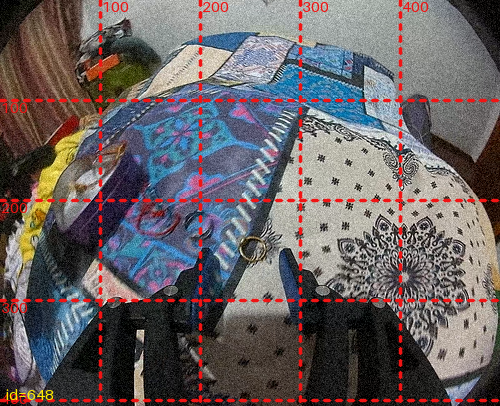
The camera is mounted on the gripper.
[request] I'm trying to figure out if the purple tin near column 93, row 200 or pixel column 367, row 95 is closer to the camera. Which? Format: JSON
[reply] {"value": "purple tin near column 93, row 200"}
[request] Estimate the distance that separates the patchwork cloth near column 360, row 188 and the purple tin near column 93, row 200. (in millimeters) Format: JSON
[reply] {"value_mm": 209}
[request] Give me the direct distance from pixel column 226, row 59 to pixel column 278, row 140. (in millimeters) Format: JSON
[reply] {"value_mm": 500}
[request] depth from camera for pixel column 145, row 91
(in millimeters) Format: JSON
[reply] {"value_mm": 421}
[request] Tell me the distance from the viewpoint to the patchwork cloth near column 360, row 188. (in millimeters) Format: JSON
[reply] {"value_mm": 135}
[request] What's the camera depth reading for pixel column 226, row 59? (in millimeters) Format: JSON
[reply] {"value_mm": 458}
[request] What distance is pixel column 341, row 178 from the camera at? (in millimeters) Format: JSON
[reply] {"value_mm": 140}
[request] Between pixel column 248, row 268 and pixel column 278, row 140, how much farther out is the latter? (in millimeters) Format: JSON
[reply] {"value_mm": 30}
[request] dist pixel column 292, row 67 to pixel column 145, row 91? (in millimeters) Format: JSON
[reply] {"value_mm": 410}
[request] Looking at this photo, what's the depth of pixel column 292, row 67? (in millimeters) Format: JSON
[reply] {"value_mm": 406}
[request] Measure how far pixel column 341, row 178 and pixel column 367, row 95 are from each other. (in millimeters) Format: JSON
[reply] {"value_mm": 416}
